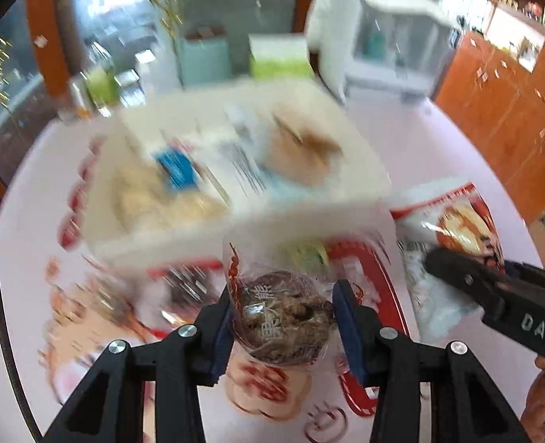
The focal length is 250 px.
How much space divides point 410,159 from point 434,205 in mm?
280

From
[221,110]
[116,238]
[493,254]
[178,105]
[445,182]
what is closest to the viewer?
[493,254]

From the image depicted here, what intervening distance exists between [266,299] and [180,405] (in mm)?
51

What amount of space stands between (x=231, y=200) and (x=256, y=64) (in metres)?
0.335

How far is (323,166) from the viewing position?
0.275 m

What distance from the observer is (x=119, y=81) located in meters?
0.405

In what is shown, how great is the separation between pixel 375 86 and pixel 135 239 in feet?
1.629

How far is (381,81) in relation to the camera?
15.32 inches

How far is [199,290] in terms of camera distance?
23.7 cm

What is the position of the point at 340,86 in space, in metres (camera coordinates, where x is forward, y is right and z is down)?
(0.421, 0.131, -0.270)

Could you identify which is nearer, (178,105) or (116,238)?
(116,238)

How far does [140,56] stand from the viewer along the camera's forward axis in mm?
394

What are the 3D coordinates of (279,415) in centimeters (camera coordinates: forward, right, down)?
(17.2, 0.4, 17.7)

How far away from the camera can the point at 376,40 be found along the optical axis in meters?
0.345

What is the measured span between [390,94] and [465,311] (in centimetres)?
48.8

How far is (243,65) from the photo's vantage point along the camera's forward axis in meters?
0.531

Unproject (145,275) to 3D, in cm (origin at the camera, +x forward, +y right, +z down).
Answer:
(23.7, -13.9, 5.8)

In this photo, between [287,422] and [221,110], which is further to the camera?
[221,110]

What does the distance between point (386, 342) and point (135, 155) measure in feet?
1.312

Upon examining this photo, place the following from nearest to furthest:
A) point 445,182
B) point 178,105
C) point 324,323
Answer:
point 324,323
point 445,182
point 178,105

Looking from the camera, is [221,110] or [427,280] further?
[221,110]

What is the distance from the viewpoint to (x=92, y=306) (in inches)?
8.41

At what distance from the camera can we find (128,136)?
0.319m
